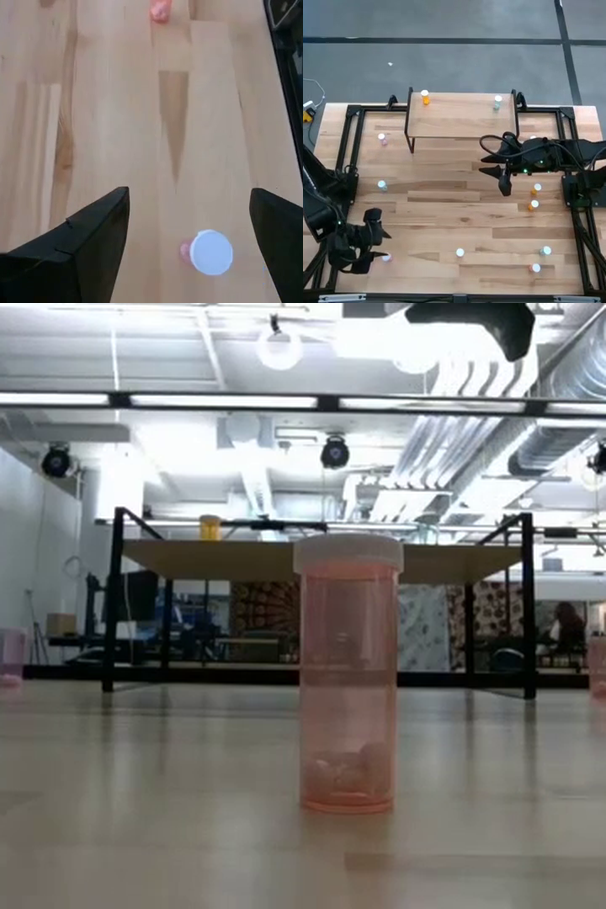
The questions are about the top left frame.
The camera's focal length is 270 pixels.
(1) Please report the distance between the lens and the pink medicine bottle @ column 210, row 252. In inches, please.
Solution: Roughly 7.0 in
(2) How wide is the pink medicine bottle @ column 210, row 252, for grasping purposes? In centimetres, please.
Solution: Roughly 3.0 cm
